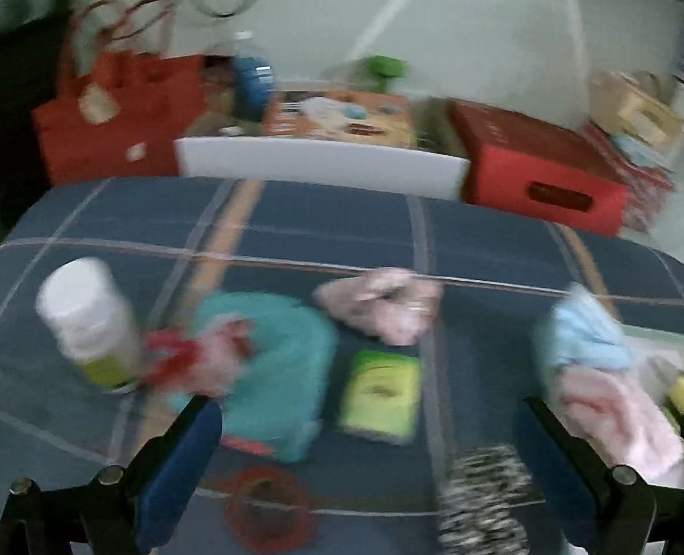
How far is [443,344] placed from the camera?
29.5 centimetres

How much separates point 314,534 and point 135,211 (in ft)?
1.29

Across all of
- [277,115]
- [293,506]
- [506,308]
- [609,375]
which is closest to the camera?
[293,506]

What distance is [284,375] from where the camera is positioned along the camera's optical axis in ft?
0.58

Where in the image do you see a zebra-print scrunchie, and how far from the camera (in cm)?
[484, 518], 17.3 cm

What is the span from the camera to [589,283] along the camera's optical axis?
0.37 meters

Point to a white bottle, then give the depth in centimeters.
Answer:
[89, 323], 18.7 centimeters

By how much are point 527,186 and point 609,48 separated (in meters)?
0.47

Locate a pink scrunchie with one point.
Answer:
[384,299]

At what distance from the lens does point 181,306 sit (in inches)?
11.82

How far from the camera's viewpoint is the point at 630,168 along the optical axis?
20.95 inches

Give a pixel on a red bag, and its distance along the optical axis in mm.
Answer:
[113, 111], 425 mm

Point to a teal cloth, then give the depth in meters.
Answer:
(272, 364), 0.179 meters

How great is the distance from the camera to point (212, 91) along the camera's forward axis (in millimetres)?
546

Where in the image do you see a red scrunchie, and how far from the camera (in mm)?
(266,512), 194 mm

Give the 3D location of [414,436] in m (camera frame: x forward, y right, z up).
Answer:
(0.238, 0.051, -0.113)

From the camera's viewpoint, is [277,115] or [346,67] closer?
[277,115]

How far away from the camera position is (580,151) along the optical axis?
0.58 metres

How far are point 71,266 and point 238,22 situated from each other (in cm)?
62.2

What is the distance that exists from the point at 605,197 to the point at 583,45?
0.36m

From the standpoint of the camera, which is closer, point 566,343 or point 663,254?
point 566,343

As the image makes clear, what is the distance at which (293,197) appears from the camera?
1.400 feet

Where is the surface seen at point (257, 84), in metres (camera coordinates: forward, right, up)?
(0.623, -0.168, 0.377)
